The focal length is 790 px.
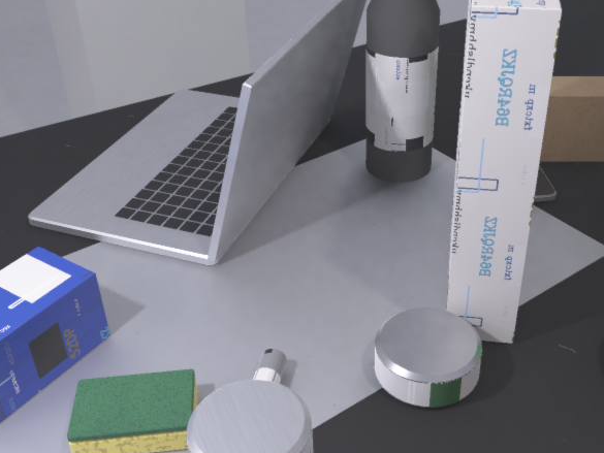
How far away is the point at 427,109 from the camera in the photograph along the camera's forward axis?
0.843 m

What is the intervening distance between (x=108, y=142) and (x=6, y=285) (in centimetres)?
37.0

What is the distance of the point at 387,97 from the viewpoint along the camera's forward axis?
0.827 meters

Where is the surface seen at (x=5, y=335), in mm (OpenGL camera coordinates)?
(-220, -81, -601)

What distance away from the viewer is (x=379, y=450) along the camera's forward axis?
0.586 m

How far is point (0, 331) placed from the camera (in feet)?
1.983

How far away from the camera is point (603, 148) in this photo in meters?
0.894

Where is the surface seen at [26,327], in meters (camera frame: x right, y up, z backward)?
(-0.210, -0.077, -0.615)

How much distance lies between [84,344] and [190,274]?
0.421 ft

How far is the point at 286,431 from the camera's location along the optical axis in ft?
1.525

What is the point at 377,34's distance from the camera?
31.35 inches

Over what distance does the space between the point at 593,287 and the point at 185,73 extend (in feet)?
4.684

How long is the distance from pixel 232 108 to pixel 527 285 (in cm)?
46.5

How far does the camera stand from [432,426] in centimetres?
60.1

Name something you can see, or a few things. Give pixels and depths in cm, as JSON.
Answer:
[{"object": "laptop", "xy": [190, 146], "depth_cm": 94.4}, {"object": "box", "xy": [501, 124], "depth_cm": 55.2}]
